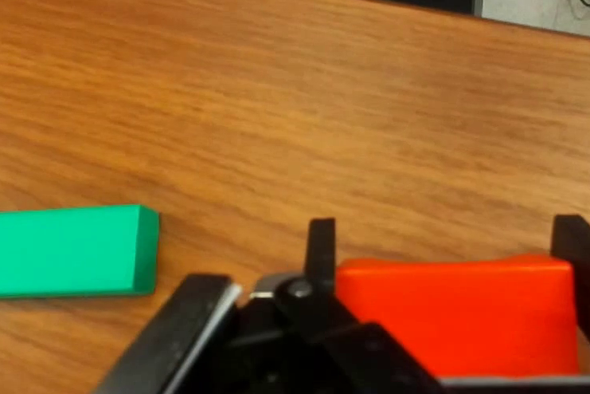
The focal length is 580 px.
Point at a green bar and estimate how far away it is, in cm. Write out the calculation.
Position in the image: (70, 250)
Endpoints: (25, 211), (28, 296)
Apparent size = sqrt((28 - 25)**2 + (296 - 211)**2) = 85 px
Real size ~ 3.0 cm
Distance from the camera = focal length * real size / apparent size = 580 * 3.0 / 85 = 20.5 cm
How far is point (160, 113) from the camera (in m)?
0.225
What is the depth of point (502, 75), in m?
0.204
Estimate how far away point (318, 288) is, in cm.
12.3
